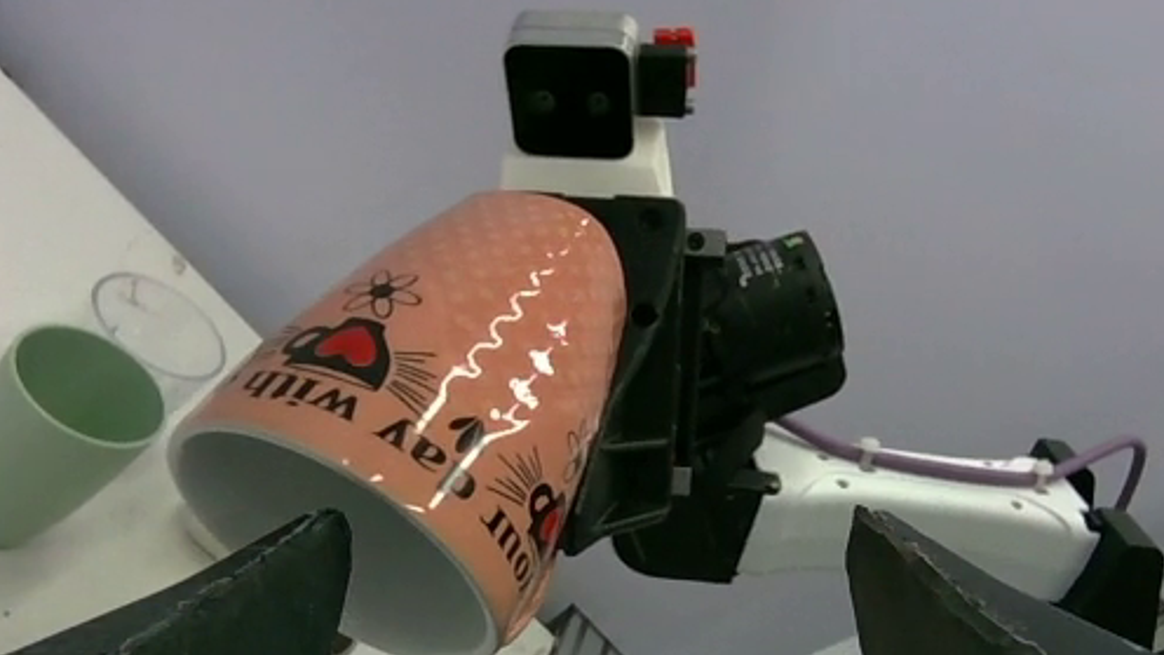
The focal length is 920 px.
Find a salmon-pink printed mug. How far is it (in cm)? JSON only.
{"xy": [428, 404], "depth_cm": 15.3}
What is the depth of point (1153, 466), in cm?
75.1
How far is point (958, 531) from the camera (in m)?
0.439
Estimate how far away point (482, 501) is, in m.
0.150
